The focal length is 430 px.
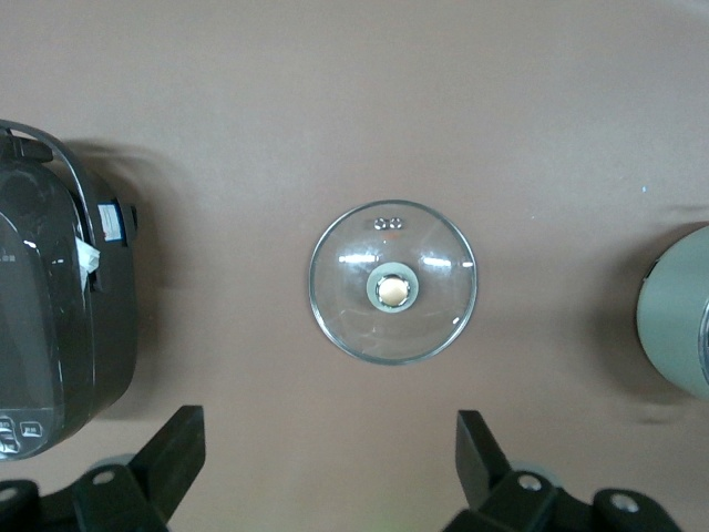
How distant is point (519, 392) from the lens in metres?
0.638

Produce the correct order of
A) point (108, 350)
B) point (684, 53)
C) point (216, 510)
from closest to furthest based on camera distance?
1. point (108, 350)
2. point (684, 53)
3. point (216, 510)

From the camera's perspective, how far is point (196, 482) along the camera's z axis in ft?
2.224

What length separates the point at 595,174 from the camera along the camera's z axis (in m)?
0.590

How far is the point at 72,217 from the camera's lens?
46.6 centimetres

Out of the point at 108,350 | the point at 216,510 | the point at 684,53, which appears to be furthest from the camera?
the point at 216,510

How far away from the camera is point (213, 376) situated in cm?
65.1

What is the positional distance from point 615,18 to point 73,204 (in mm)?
709

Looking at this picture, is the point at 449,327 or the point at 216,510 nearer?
the point at 449,327

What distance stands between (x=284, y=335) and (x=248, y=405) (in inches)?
4.94

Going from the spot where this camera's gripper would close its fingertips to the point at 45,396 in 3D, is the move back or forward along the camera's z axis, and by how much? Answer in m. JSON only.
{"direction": "forward", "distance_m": 0.300}

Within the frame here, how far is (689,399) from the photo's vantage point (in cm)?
63.0

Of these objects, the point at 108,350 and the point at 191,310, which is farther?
the point at 191,310

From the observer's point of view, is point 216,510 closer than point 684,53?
No

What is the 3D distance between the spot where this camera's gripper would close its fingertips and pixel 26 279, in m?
0.437

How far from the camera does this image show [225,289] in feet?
2.068

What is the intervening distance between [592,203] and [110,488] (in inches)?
25.37

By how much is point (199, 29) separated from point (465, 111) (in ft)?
1.242

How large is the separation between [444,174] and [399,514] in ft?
1.730

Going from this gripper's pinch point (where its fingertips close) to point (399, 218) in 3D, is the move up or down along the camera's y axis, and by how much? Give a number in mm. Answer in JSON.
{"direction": "up", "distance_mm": 135}

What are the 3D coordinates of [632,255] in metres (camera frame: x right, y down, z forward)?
(0.389, -0.022, 0.604)

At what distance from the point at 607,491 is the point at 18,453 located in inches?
23.50

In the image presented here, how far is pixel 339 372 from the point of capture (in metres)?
0.643

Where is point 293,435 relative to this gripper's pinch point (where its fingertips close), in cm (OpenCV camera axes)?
(-9.0, 19.1, 49.6)

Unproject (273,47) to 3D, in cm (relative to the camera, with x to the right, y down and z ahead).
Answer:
(-11.5, -30.4, 57.9)

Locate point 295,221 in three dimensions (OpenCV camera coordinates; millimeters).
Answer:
(-89, -71, 613)

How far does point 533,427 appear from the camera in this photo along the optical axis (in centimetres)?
64.4
